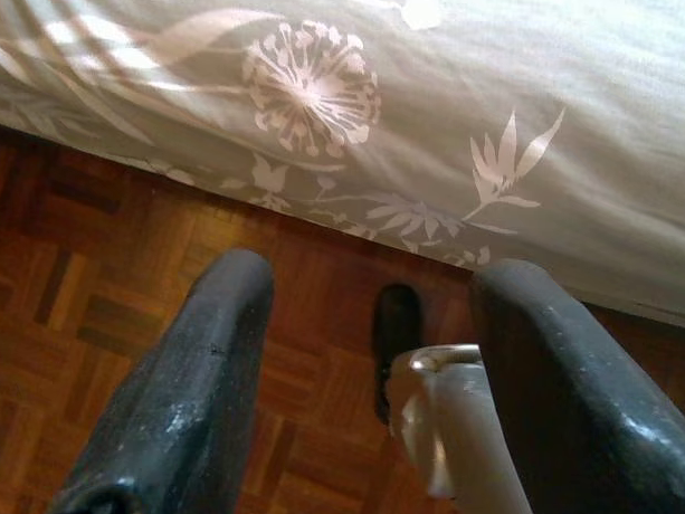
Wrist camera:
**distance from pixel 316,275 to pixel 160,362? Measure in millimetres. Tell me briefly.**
The distance from pixel 316,275 to pixel 160,362 is 630 mm.

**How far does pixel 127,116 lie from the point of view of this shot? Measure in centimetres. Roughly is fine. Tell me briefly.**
The camera sees pixel 127,116 at a depth of 31 cm.

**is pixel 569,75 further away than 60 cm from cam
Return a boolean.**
false

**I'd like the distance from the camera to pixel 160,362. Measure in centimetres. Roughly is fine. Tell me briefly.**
Pixel 160,362 lies at roughly 6 cm from the camera.

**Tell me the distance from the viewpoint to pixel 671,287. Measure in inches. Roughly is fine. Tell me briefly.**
Pixel 671,287 lies at roughly 13 in from the camera.

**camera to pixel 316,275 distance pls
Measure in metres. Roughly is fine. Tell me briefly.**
From where the picture was taken, pixel 316,275 is about 0.69 m away.

